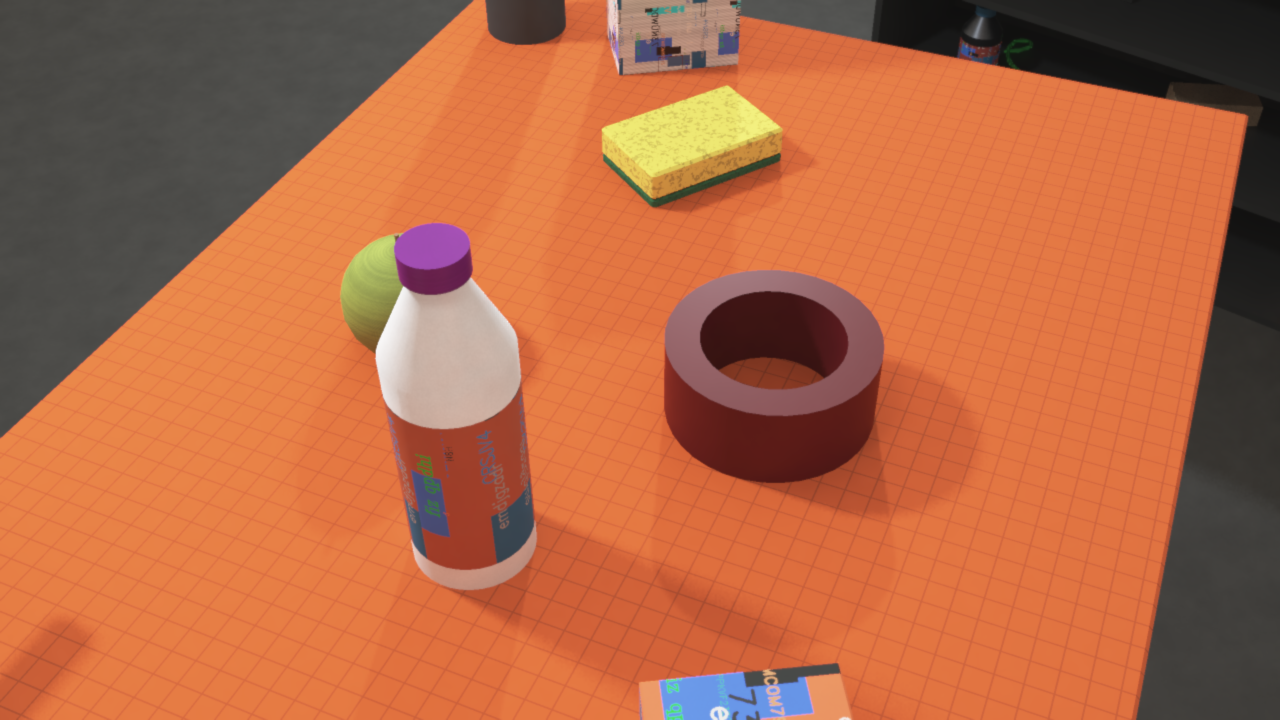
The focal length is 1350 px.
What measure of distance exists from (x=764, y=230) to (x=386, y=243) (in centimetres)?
24.2

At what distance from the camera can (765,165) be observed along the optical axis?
886mm

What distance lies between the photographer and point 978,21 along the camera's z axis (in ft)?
6.637

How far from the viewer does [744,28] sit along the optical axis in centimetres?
102.4

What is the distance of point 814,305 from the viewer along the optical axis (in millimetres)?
714

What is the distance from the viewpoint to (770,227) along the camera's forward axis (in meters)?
0.839

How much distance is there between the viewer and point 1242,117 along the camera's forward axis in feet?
3.035

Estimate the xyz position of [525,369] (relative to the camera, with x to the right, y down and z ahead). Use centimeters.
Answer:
(-6.3, 0.5, 74.6)

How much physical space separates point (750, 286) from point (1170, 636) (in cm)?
106.6

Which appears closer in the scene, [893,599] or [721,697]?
[721,697]

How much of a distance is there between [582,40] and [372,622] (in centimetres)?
53.9

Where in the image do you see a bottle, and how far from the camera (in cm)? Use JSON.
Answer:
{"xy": [456, 416], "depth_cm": 55.7}

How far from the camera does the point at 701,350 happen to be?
68.4 cm

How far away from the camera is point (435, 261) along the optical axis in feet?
1.728

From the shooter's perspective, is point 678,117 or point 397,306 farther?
point 678,117

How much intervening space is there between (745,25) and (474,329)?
1.831ft

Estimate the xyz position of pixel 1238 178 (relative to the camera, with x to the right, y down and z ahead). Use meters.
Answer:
(0.849, -0.257, 1.912)

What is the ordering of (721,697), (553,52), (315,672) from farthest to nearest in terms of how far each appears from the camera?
(553,52) → (315,672) → (721,697)
